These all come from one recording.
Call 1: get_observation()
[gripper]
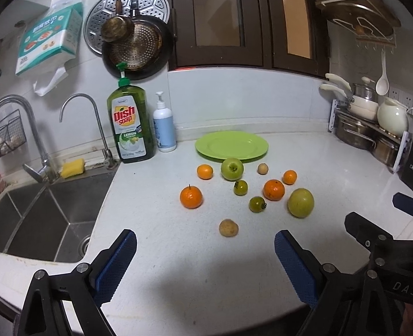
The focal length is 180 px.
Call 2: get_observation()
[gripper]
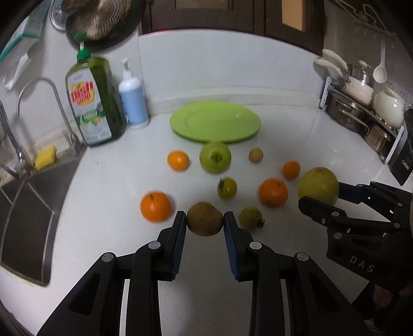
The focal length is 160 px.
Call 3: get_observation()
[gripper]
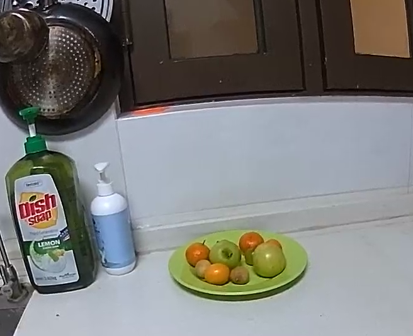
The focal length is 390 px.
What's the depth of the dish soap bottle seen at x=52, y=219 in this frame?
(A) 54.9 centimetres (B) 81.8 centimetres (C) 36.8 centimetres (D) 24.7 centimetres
A
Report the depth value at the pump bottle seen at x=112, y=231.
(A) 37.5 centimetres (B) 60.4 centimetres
B
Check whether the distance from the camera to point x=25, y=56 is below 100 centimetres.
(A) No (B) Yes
B
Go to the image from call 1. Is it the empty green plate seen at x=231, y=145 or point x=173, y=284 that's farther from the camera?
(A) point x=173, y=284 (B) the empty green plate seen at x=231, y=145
B
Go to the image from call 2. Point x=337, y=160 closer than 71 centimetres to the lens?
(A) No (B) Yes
B
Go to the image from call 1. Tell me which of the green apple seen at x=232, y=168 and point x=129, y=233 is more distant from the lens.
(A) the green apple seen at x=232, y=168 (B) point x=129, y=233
A
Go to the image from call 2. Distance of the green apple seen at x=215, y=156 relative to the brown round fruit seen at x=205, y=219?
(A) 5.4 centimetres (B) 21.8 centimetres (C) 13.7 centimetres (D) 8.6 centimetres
C
